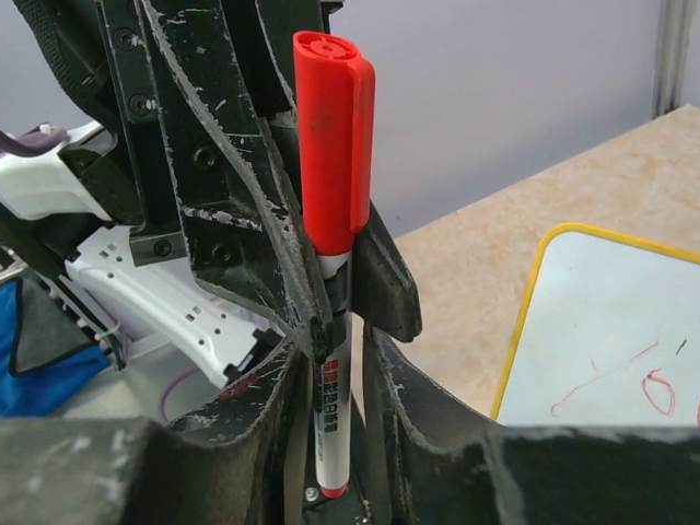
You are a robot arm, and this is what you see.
How far from the camera would you say the marker at 334,153 is (centimetres)? Roughly is fine. 9
Is the point at 330,137 at less than 10cm from the camera? Yes
How far is the point at 347,303 from where the picture was taken (centimetres)? Roughly is fine. 11
The point at 439,347 vs the point at 263,470, which is nearer the lens? point at 263,470
The point at 543,189 is further than the point at 339,349 by how much (centimetres)? Roughly is fine. 64
Estimate how far from the lens the point at 273,270 is. In centimetres, please. Roughly is fine. 12
